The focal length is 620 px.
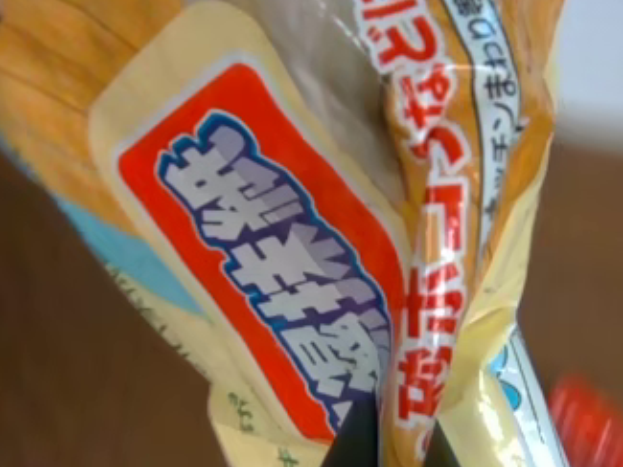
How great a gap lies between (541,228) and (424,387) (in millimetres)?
538

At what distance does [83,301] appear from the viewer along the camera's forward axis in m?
0.51

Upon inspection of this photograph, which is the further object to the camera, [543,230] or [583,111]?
[583,111]

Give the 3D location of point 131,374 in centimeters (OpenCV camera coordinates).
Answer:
(-13.2, 10.5, 49.0)

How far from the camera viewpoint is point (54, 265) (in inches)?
20.30

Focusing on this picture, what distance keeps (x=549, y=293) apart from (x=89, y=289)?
0.39 m

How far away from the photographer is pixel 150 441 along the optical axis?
18.60 inches

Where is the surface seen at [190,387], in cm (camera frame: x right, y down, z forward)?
(-8.9, 11.6, 49.0)

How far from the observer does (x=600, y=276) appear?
563mm

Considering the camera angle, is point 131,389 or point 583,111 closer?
point 131,389

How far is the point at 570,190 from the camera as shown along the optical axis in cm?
59.7

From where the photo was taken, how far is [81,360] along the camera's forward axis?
0.49 m

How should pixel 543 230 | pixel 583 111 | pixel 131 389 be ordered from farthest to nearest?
pixel 583 111
pixel 543 230
pixel 131 389

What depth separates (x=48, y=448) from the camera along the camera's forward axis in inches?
18.30

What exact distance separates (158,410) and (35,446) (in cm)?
8.2

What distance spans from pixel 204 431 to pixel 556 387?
29.1 centimetres

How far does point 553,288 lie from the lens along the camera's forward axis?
55.3 centimetres

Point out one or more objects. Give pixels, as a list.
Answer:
- bag (301, 190)
